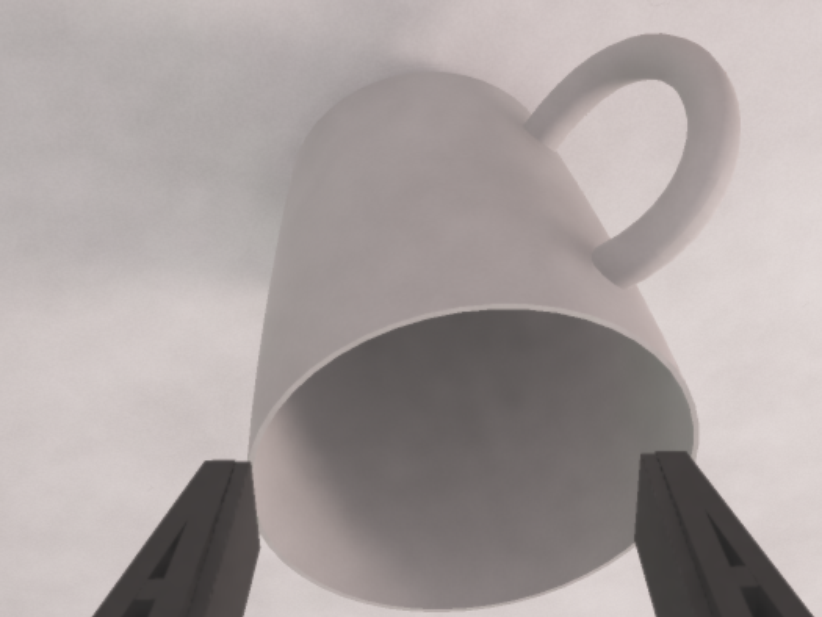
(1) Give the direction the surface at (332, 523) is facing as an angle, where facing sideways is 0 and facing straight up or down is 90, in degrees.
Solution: 3°.
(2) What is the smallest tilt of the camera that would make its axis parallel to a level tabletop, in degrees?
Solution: 49°.
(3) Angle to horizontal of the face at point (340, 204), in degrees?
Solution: 86°.
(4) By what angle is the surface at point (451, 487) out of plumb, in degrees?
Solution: 4°.
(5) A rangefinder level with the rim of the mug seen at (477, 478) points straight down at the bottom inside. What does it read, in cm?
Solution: 9.3cm.
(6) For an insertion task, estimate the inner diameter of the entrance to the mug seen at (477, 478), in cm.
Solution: 8.6cm.
